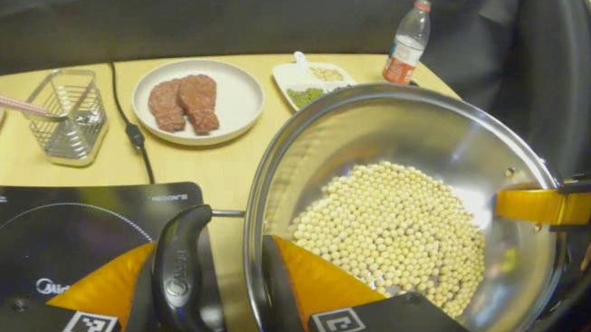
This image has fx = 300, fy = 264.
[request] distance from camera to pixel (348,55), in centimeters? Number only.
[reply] 69.2
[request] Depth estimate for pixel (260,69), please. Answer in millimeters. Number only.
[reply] 566
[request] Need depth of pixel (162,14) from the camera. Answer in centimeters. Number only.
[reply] 43.5
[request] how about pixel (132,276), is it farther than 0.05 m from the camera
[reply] yes
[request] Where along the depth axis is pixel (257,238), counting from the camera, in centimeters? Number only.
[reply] 13.5
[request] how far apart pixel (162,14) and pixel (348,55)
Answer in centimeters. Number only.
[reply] 47.0
